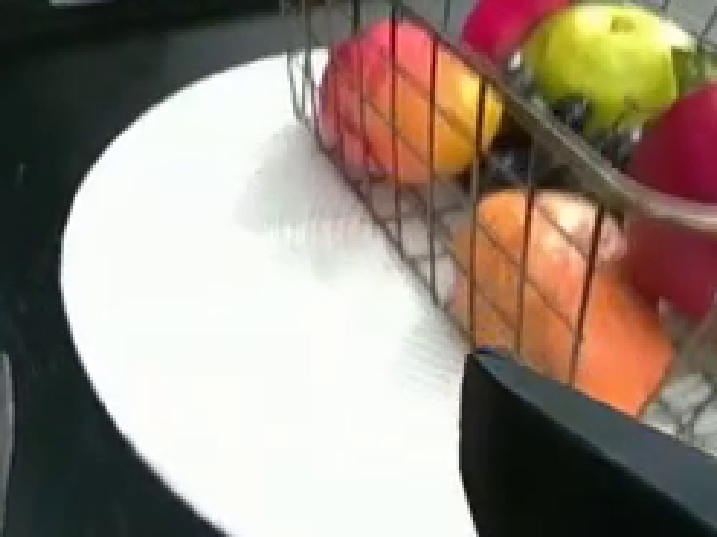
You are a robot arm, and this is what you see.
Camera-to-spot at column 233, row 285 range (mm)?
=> 370 mm
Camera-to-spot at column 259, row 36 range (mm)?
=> 543 mm
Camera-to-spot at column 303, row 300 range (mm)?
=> 368 mm
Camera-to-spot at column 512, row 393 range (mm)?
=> 96 mm
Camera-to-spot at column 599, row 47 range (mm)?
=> 432 mm
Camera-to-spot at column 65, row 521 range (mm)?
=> 278 mm
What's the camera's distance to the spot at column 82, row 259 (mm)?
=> 368 mm
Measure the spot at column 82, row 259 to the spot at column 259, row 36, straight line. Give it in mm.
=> 225 mm
